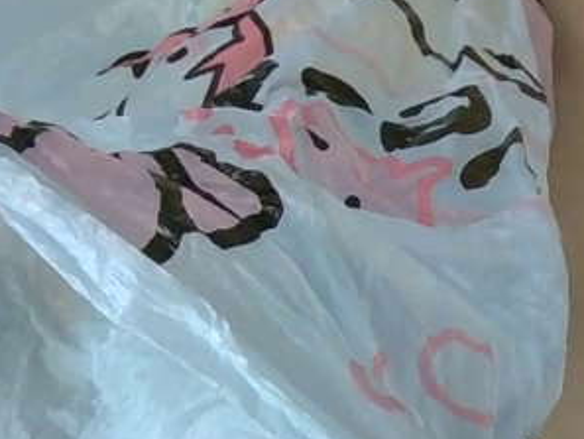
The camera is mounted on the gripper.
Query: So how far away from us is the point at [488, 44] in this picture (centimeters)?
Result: 22.1 centimeters
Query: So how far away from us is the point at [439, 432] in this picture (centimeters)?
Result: 10.7 centimeters
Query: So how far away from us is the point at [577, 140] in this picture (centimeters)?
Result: 28.2 centimeters
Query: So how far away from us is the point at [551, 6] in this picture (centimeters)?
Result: 28.8 centimeters
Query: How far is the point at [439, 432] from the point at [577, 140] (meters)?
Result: 0.199 meters
